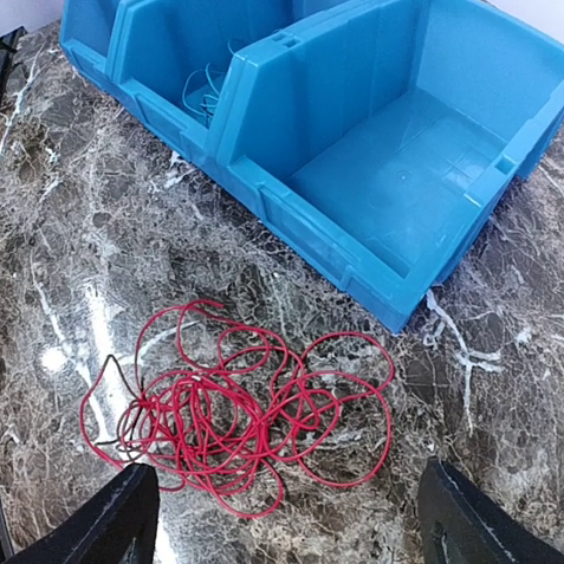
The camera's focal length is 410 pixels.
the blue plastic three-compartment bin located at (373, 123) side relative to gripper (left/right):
right
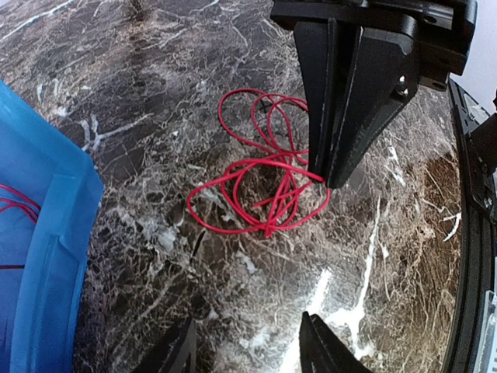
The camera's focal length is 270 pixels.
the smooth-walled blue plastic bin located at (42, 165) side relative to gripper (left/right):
left
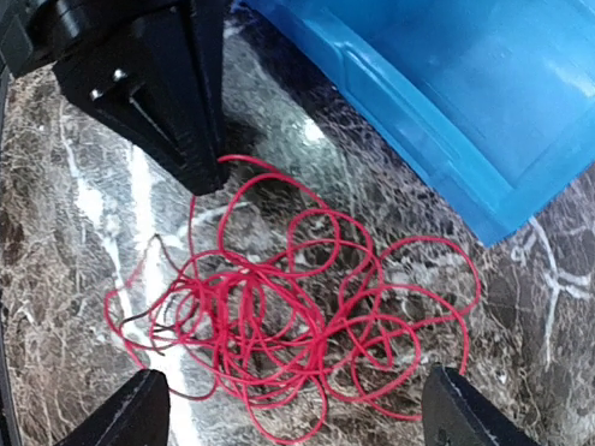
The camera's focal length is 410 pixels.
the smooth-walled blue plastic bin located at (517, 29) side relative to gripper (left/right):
right
